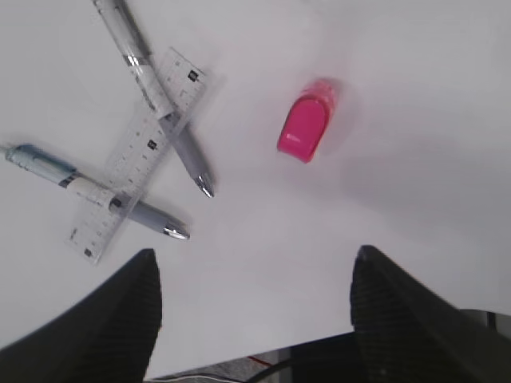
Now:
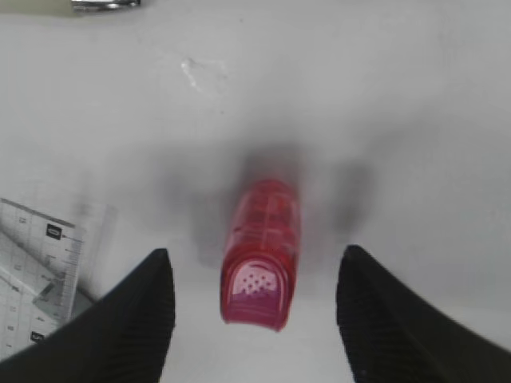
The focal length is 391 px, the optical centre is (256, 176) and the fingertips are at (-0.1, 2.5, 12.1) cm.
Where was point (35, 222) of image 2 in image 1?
[184, 66]
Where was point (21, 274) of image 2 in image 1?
[161, 98]
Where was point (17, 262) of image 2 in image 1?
[161, 90]
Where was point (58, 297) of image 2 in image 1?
[177, 119]
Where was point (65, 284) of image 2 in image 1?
[185, 112]
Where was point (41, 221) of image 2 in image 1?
[188, 67]
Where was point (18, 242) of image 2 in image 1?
[169, 77]
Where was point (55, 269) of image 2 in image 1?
[183, 100]
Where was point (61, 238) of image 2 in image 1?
[195, 80]
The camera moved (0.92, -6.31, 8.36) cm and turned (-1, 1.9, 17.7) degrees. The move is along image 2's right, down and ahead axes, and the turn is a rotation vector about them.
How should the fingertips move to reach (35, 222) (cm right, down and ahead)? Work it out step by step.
Match in image 1: (184, 66)
Lens distortion: small
Without the rotation = (184, 66) rotated by (1, -1.9, -17.7) degrees = (139, 87)
Parallax in y = 87 - 222 = -135 px
Pixels from centre = 87 - 176 = -89 px
Depth = (focal length * move down - pixels from centre * move ahead) / parallax = (391 * (-6.31) - (-89) * 8.36) / (-135) = (-2467.21 - (-744.04)) / (-135) = -1723.17 / (-135) = 12.8 cm
Right of the camera = (x - centre x) * depth / focal length = (35 - 256) * 12.8 / 391 = -7.2 cm
Down from the camera = (y - centre y) * depth / focal length = (222 - 176) * 12.8 / 391 = 1.5 cm
Offset = (right, down, depth) - fingertips = (-7.2, 1.5, 12.8) - (-0.1, 2.5, 12.1) = (-7.1, -1.0, 0.7) cm
Between the fingers? no
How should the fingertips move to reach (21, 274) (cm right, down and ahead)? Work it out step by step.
Match in image 1: (161, 98)
Lens distortion: small
Without the rotation = (161, 98) rotated by (1, -1.9, -17.7) degrees = (126, 125)
Parallax in y = 125 - 274 = -149 px
Pixels from centre = 125 - 176 = -51 px
Depth = (focal length * move down - pixels from centre * move ahead) / parallax = (391 * (-6.31) - (-51) * 8.36) / (-149) = (-2467.21 - (-426.36)) / (-149) = -2040.85 / (-149) = 13.7 cm
Right of the camera = (x - centre x) * depth / focal length = (21 - 256) * 13.7 / 391 = -8.2 cm
Down from the camera = (y - centre y) * depth / focal length = (274 - 176) * 13.7 / 391 = 3.4 cm
Offset = (right, down, depth) - fingertips = (-8.2, 3.4, 13.7) - (-0.1, 2.5, 12.1) = (-8.1, 0.9, 1.6) cm
Between the fingers? no
